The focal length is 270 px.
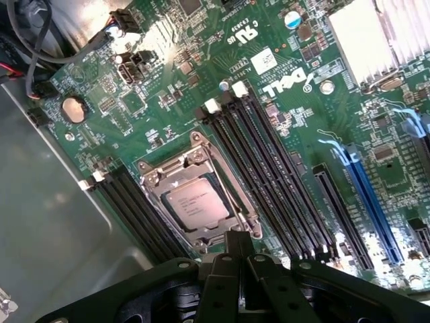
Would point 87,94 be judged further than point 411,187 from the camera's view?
Yes

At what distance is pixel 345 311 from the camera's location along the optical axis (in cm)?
8.6

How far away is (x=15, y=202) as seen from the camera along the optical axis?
0.615 feet

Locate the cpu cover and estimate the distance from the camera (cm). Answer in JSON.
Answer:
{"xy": [173, 173], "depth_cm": 20.6}

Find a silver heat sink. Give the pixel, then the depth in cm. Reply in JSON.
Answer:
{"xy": [375, 40], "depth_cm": 13.5}

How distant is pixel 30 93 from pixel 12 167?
5.7 cm

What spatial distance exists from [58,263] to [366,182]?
22.3 centimetres

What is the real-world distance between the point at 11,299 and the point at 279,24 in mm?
233

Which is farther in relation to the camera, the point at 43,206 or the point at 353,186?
the point at 43,206

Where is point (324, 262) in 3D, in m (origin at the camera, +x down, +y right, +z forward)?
(0.073, 0.082, 0.196)

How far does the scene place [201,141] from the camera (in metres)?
0.195

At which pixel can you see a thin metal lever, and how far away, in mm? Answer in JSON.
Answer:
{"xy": [232, 201], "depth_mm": 204}

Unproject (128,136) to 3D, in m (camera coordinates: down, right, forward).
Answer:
(-0.022, -0.068, 0.210)

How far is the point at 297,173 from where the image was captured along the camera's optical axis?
0.186 m

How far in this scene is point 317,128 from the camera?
0.171 metres

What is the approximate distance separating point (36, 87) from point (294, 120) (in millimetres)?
188

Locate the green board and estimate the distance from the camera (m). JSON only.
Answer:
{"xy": [168, 81], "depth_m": 0.183}

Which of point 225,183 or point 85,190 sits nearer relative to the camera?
point 225,183

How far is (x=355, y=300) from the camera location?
82 mm

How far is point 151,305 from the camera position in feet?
0.294

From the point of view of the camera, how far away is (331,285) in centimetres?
8.9
